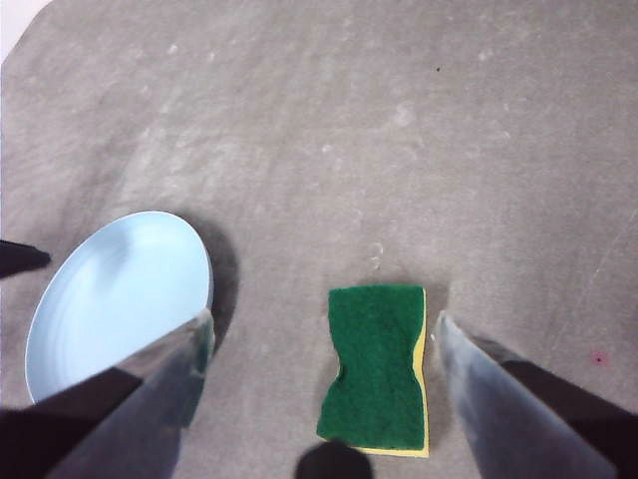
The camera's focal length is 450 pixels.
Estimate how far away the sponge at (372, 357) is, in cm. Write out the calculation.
Real span ≈ 10.3 cm
Opposite edges: (372, 284), (372, 453)
Span in the image = 453 - 284 = 169 px
Distance = focal length · real span / span in the image = 450 · 10.3 / 169 = 27.4 cm
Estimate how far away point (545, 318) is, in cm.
28.7
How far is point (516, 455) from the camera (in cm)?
9.2
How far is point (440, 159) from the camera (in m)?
0.369
